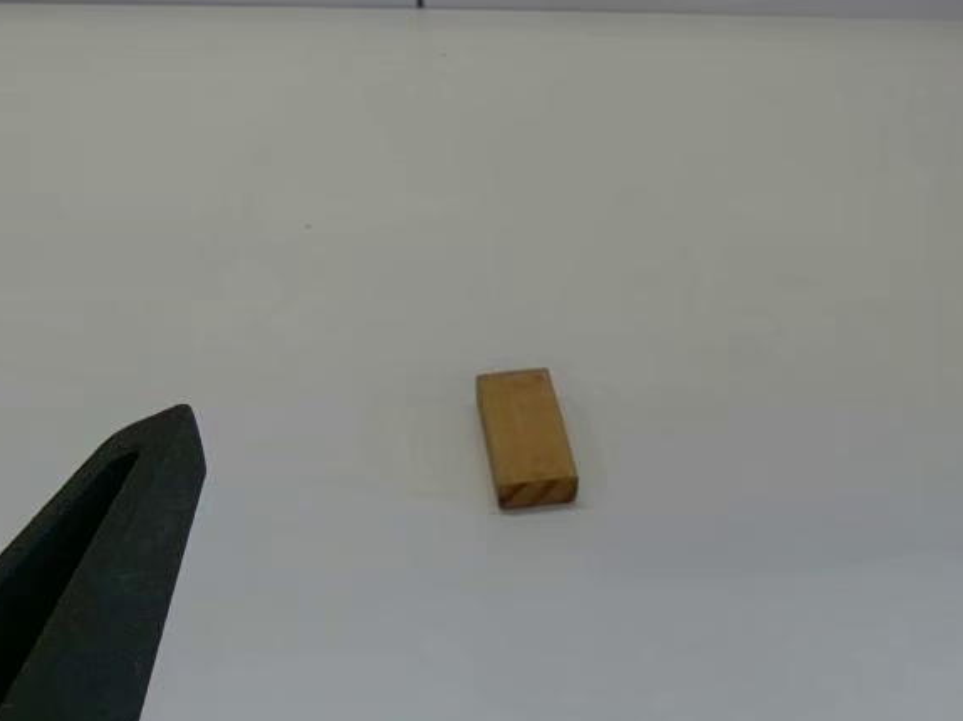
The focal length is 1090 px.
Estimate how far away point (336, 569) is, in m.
0.378
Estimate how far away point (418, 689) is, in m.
0.345
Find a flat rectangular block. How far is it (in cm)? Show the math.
Location: (525, 438)
Edge pixels: (486, 447), (568, 430)
Size in the image = sqrt((568 - 486)**2 + (447 - 430)**2) = 84 px
True size ~ 3.1 cm
Depth = focal length * true size / size in the image = 1090 * 3.1 / 84 = 40.2 cm
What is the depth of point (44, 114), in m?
0.593
